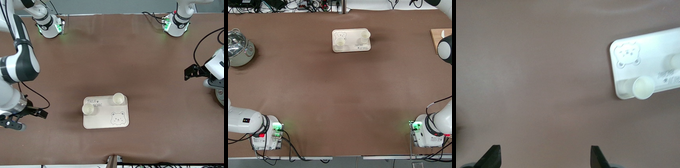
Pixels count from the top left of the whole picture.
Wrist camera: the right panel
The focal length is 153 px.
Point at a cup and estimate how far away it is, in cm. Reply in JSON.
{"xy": [643, 87], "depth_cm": 50.5}
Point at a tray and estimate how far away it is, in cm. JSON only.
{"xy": [652, 51], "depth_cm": 57.6}
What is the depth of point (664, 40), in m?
0.575
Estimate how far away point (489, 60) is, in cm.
53.9
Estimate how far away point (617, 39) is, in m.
0.563
